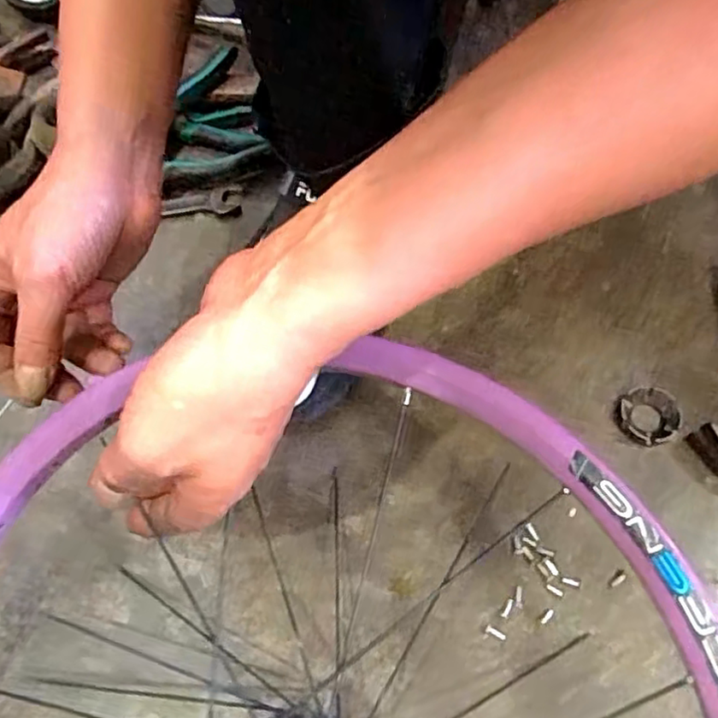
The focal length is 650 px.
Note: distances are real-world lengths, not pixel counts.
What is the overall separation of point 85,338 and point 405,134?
0.246 m

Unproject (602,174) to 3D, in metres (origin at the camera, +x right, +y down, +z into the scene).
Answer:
(0.083, -0.063, 0.222)

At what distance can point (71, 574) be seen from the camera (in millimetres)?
423

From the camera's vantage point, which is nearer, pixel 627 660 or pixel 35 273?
pixel 35 273

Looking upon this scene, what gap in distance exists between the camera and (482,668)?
384mm

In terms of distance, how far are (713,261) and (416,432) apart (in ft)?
0.896

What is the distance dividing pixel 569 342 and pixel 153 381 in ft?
1.114

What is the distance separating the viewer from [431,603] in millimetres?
402

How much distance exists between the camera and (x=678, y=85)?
0.211 meters

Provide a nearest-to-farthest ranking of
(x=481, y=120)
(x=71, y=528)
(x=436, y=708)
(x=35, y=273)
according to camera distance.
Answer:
1. (x=481, y=120)
2. (x=35, y=273)
3. (x=436, y=708)
4. (x=71, y=528)

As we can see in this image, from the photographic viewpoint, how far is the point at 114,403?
0.346 meters

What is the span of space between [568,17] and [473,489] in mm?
290

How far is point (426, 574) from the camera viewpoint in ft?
1.342

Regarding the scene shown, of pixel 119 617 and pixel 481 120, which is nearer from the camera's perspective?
pixel 481 120

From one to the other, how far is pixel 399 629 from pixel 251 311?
25.4 cm

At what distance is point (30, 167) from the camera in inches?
22.24

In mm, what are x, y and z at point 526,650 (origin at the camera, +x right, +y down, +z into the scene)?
(100, 174, 387)

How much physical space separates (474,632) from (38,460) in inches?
10.67

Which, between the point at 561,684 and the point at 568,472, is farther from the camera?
the point at 561,684

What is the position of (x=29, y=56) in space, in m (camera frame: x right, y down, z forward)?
(-0.315, -0.288, 0.620)

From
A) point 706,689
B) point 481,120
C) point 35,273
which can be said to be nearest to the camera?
point 481,120

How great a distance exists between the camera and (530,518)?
418mm

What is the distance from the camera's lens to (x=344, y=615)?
402mm
